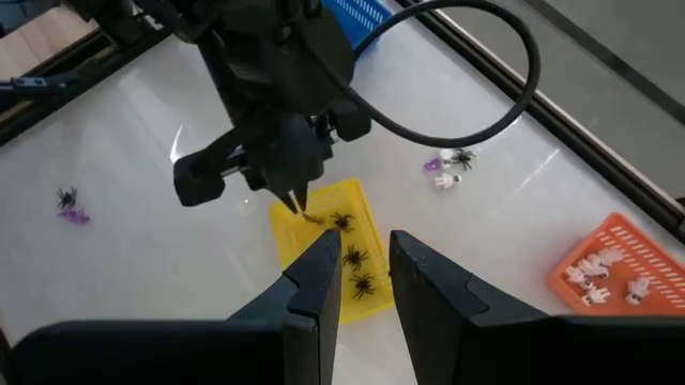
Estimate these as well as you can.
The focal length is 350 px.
Fingertips: closer than 6 inches to the black spider at pixel [355, 257]? (yes/no) No
How much further along its pointing direction must the tool tip go to reach the level of the yellow basket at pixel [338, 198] (inches)? 12.1 inches
Does the yellow basket lie left or right of the jaws? Left
